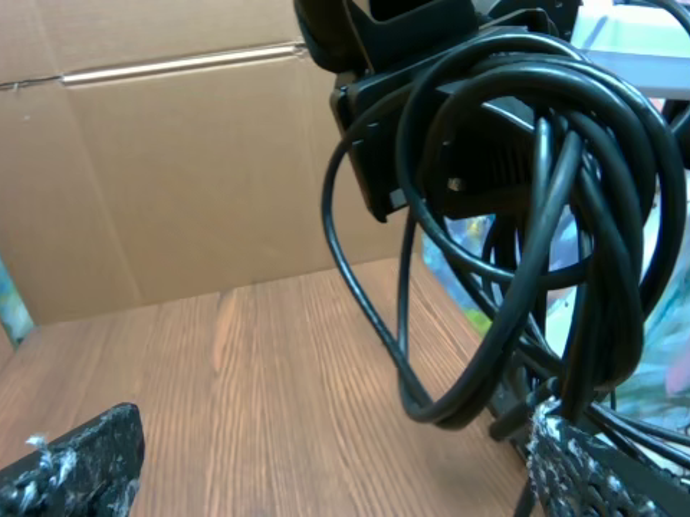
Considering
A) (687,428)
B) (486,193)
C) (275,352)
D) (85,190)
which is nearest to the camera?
(486,193)

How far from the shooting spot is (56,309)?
2.996ft

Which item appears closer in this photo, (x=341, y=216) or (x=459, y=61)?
(x=459, y=61)

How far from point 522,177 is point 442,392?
1.764ft

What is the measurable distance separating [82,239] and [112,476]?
0.895m

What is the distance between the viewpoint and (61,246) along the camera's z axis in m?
0.858

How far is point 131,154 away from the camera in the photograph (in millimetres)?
808

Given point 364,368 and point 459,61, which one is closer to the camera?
point 459,61

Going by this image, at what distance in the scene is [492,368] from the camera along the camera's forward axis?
131 millimetres

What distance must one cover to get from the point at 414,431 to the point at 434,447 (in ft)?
0.113

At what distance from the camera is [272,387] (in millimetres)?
698

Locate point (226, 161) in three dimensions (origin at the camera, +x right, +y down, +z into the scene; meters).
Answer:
(-0.215, -0.176, 0.845)

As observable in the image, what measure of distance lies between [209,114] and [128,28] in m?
0.173

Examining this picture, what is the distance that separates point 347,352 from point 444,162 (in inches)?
23.71

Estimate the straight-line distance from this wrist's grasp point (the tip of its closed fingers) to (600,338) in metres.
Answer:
0.087

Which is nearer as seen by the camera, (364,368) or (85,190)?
(364,368)

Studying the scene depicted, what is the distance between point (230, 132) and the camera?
825 mm

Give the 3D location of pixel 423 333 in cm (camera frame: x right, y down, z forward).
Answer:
(12.8, 12.4, 77.2)

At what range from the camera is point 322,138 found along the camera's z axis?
86.2 cm

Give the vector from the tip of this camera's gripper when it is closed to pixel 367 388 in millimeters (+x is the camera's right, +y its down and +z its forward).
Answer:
(33, 154, 580)

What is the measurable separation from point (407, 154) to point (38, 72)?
0.795 m

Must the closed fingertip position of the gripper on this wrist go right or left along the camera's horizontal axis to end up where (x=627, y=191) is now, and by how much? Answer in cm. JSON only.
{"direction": "right", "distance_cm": 7.6}

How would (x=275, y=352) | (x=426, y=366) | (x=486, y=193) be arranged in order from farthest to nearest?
(x=275, y=352)
(x=426, y=366)
(x=486, y=193)

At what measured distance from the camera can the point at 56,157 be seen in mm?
789

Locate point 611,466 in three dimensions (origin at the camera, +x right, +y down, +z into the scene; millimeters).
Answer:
(40, 31, 70)

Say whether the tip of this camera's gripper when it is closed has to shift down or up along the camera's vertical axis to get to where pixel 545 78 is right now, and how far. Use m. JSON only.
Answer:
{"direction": "up", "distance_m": 0.083}

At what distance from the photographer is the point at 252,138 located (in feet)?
2.743
